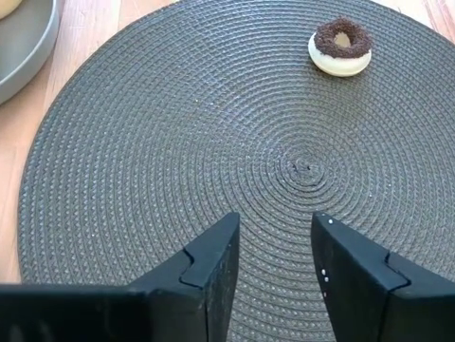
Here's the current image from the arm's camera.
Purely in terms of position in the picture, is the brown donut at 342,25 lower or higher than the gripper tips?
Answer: higher
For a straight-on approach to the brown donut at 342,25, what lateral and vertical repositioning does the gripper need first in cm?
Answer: right by 6.2 and up by 8.3
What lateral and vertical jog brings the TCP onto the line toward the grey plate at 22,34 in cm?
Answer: left by 18.7 and up by 7.7
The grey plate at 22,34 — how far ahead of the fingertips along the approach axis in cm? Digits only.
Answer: 16.1
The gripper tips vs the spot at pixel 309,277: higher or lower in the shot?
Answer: higher
